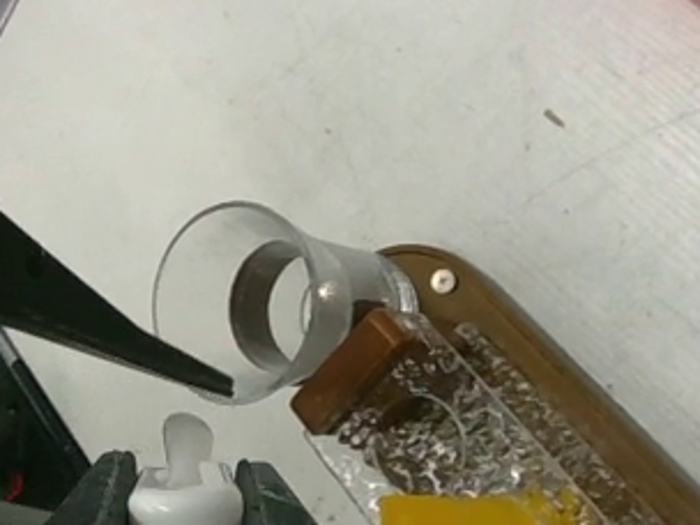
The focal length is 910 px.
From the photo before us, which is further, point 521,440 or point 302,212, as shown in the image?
point 302,212

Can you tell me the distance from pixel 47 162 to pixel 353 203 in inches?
10.27

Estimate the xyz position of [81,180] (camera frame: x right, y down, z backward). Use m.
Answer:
(-0.187, -0.058, -0.622)

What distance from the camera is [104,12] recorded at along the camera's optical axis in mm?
625

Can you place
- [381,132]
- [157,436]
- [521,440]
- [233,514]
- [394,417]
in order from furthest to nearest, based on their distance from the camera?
[157,436] > [381,132] > [394,417] > [521,440] > [233,514]

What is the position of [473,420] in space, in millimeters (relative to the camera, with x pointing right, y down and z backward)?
(47, 61, -358)

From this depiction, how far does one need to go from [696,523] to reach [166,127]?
0.38 m

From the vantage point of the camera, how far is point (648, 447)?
1.291 feet

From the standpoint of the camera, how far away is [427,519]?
28.1 centimetres

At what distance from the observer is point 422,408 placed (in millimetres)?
368

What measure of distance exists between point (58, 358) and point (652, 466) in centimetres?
40.0

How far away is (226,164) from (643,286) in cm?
25.0

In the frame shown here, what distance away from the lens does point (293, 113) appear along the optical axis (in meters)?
0.53

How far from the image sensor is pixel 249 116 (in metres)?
0.55

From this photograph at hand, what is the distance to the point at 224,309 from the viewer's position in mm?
417

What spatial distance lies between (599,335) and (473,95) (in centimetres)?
13.5

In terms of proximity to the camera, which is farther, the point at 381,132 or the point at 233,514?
the point at 381,132

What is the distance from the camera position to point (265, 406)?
1.704ft

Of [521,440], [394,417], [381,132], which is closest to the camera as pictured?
[521,440]

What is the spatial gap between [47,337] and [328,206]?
293 millimetres

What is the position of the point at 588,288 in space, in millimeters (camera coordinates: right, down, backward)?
(107, 13, -437)

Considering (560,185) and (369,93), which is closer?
(560,185)

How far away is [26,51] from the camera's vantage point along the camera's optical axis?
0.67 m
